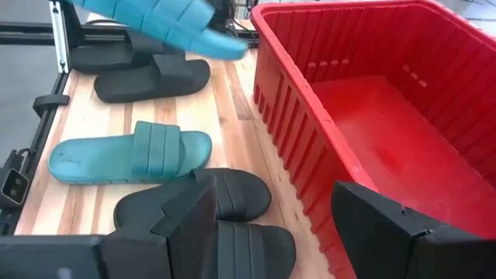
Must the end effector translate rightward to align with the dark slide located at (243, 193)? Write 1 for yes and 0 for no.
0
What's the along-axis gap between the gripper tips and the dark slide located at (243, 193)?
26.5cm.
